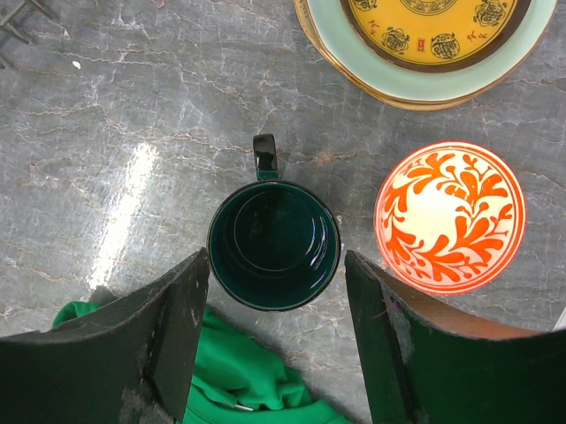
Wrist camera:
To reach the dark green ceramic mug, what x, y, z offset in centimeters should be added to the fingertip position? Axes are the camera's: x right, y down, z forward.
[-0.4, 0.0, 15.5]
